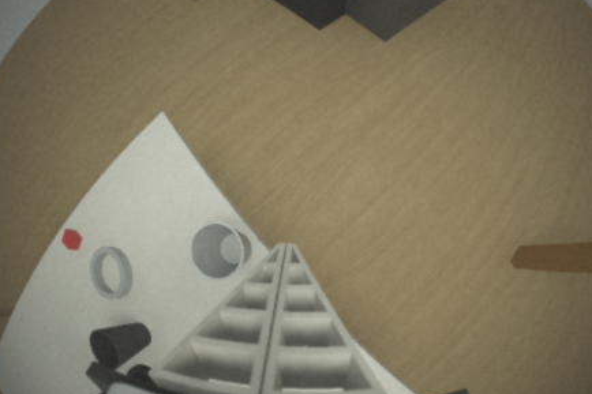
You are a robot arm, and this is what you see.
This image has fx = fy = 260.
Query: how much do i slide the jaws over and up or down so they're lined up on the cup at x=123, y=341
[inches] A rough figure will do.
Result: 11 to the left; 10 down
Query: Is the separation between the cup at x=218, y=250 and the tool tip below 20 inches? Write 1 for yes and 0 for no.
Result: 1
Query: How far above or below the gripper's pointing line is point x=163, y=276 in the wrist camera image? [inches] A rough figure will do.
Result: 8 down
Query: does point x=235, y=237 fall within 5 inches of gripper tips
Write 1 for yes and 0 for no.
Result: 0
